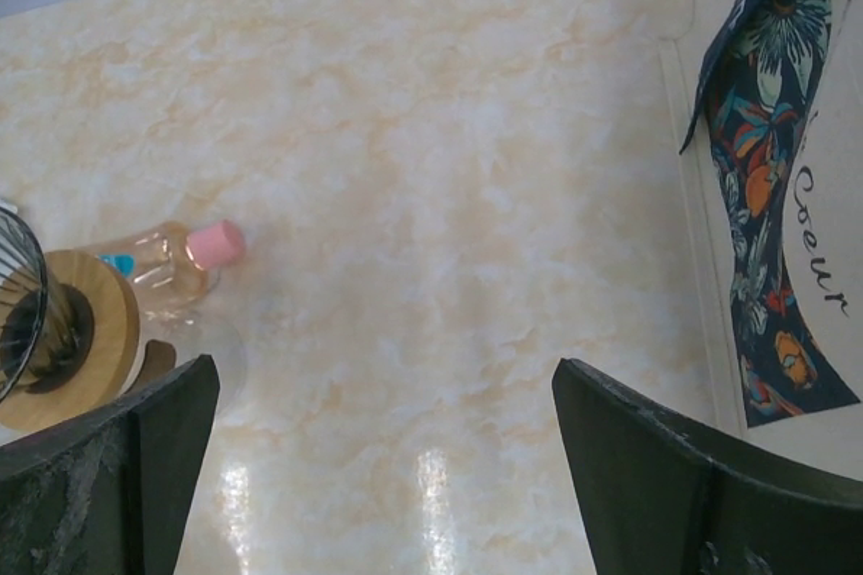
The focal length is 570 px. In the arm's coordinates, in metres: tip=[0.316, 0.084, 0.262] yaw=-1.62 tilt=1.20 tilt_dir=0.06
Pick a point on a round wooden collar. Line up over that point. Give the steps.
Round wooden collar: pixel (102, 377)
Spot straight below the gripper: (482, 435)
Offset right in the picture ≈ -0.176 m
Offset up in the picture ≈ 0.021 m
Picture right, in the arm's axes = (cos(yaw), sin(yaw)) = (cos(-1.62), sin(-1.62)) = (-0.049, -0.999)
Picture up, in the arm's axes = (-sin(yaw), cos(yaw)) = (0.999, -0.049)
Move = offset right × picture right + offset up × picture up = -0.176 × (-0.049, -0.999) + 0.021 × (0.999, -0.049) = (0.030, 0.175) m
New position = tip + move = (0.316, 0.084) + (0.030, 0.175) = (0.346, 0.259) m
Distance to move = √(0.030² + 0.175²) = 0.178 m
Lined up before the move (within 0.02 m)? 0.178 ≥ 0.02, so no
